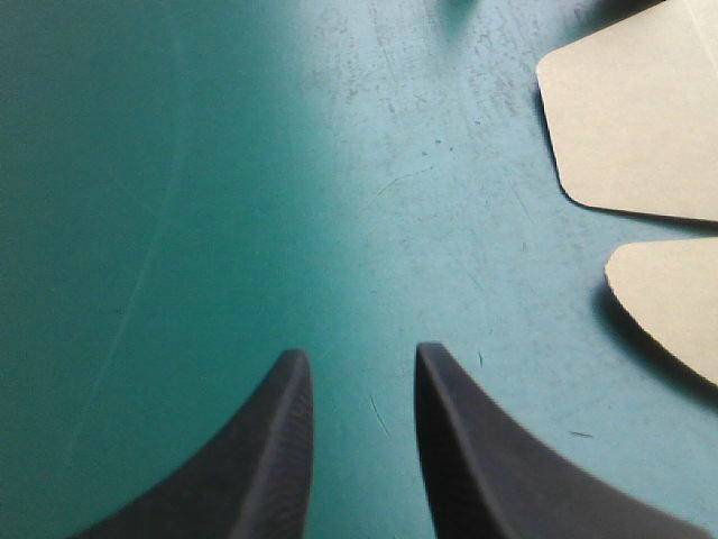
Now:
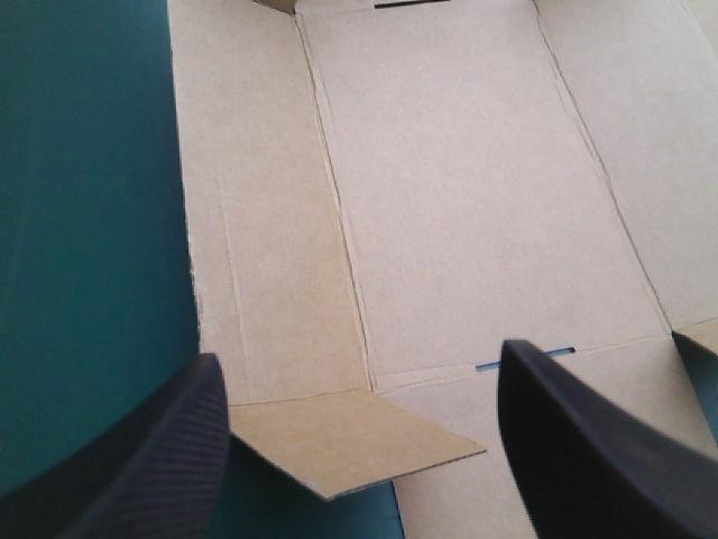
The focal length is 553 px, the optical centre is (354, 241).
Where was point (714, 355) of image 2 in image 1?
out of view
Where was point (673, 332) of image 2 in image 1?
out of view
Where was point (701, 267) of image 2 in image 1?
out of view
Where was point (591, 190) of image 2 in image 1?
out of view
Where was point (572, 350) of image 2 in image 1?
out of view
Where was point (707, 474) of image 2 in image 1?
on the gripper
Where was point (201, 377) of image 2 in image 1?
on the gripper
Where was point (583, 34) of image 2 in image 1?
out of view
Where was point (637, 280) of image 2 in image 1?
out of view
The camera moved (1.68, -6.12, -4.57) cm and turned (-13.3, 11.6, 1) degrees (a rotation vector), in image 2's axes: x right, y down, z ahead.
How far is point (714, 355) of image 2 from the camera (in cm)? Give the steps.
Same point in image 1: out of view, so can't triangulate
Estimated depth ≈ 30.8 cm
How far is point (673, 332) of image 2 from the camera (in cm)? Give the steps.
Same point in image 1: out of view, so can't triangulate
Estimated depth ≈ 32.7 cm
